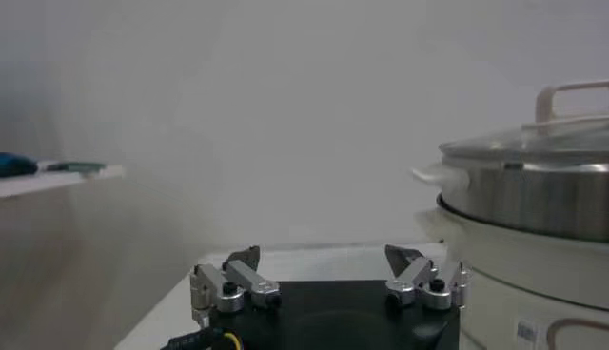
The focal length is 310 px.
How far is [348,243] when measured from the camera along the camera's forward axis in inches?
26.54

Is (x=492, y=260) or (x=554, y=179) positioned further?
(x=492, y=260)

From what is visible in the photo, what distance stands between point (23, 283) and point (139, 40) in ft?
2.050

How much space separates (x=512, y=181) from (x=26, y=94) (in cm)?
89.9

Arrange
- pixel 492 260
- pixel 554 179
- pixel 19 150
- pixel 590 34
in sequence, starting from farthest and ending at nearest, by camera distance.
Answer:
pixel 19 150, pixel 590 34, pixel 492 260, pixel 554 179

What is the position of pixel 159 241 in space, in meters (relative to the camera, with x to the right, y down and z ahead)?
(-0.332, 0.141, 0.697)

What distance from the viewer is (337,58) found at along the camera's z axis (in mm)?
624

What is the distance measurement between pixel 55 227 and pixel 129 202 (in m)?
0.190

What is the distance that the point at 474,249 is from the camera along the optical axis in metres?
0.323

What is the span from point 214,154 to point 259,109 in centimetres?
13.5

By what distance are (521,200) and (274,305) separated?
0.239 m

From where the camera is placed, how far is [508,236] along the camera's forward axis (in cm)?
28.3

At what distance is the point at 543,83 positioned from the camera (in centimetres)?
60.9

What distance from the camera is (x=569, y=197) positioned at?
24.4cm

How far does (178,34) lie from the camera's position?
2.080ft

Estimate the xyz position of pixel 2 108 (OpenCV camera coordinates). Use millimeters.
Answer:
(-663, -150, 674)

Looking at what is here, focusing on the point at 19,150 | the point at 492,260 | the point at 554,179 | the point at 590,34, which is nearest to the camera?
the point at 554,179

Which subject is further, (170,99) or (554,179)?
(170,99)

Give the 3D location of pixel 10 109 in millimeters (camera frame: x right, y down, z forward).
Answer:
(-644, -148, 673)

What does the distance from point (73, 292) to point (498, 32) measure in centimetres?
107.6

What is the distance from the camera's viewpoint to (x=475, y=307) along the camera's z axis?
1.076ft

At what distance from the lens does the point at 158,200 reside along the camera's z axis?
0.685 m
